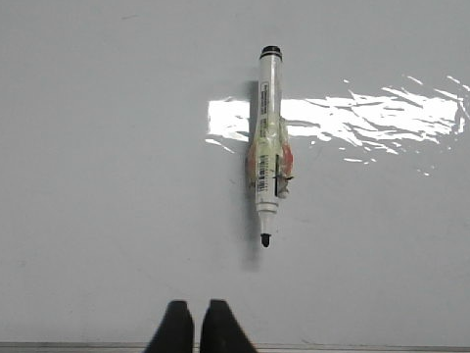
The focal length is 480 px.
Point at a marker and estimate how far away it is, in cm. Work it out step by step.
Location: (270, 153)
Opposite edges: (270, 46), (270, 236)
Apparent size = 236 − 46 = 190 px
Physical size ≈ 12.8 cm
Depth = focal length × physical size ÷ apparent size = 480 × 12.8 ÷ 190 = 32.3 cm
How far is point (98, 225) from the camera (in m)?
0.308
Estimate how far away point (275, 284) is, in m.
0.303
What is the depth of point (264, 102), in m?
0.315
